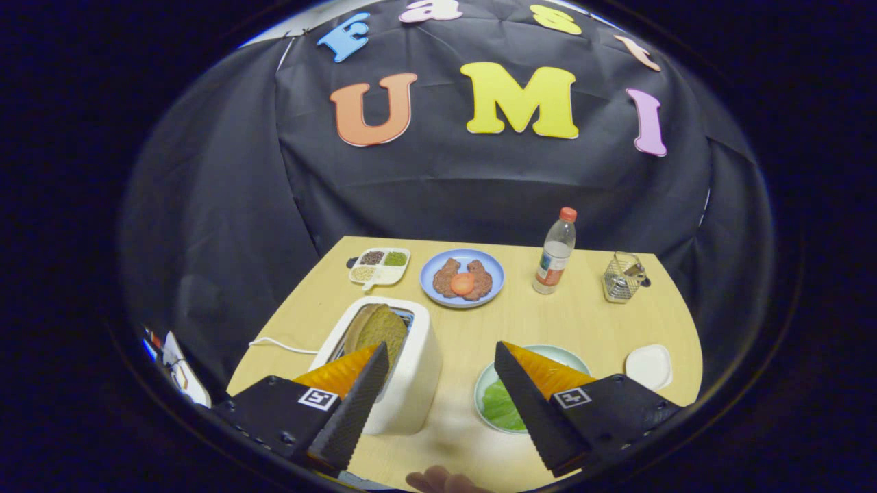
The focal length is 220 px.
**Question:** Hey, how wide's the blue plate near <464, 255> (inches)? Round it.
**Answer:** 8 in

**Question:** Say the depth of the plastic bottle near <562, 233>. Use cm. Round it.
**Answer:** 39 cm or so.

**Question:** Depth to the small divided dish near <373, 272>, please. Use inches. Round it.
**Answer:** Close to 22 in.

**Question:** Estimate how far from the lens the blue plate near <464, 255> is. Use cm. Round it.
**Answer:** Looks like 61 cm.

